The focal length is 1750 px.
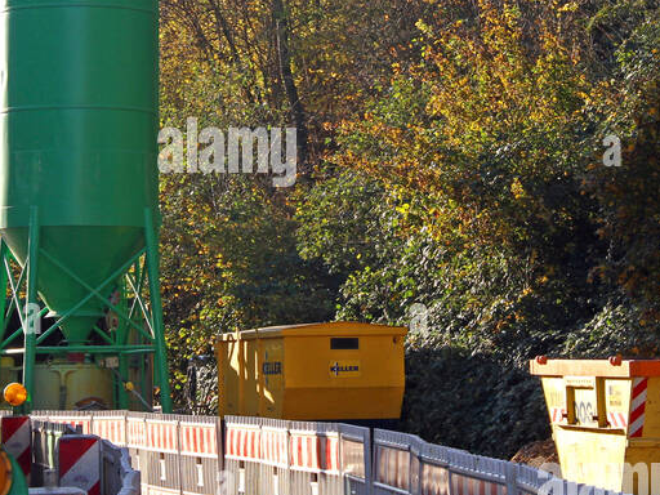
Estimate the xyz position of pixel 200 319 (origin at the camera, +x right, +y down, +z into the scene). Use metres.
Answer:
(-2.61, 1.44, 35.16)

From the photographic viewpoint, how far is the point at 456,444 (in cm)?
2713

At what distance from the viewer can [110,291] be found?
1121 inches

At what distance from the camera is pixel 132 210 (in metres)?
28.2

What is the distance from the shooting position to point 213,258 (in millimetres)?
35277

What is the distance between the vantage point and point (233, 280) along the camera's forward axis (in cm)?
3431

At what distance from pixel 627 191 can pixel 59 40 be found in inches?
362

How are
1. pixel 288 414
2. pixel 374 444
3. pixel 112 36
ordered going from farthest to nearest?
pixel 112 36 → pixel 288 414 → pixel 374 444

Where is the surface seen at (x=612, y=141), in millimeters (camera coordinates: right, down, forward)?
(4044, -1527, 25335)

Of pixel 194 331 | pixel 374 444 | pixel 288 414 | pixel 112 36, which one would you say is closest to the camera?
pixel 374 444

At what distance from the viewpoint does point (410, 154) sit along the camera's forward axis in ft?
93.4

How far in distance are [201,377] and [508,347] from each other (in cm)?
920

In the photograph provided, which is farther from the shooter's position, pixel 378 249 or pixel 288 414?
pixel 378 249

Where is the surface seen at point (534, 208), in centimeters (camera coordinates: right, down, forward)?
(310, -60, 2682)

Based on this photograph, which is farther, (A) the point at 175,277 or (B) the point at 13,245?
(A) the point at 175,277

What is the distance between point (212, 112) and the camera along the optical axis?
1531 inches

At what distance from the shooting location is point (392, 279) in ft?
102

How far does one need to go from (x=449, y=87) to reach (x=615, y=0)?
19.6 feet

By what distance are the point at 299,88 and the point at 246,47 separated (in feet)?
5.32

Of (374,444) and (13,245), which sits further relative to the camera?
(13,245)

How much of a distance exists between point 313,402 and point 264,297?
1042 centimetres

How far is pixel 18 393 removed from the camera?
11110mm

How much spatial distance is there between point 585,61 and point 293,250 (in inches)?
278
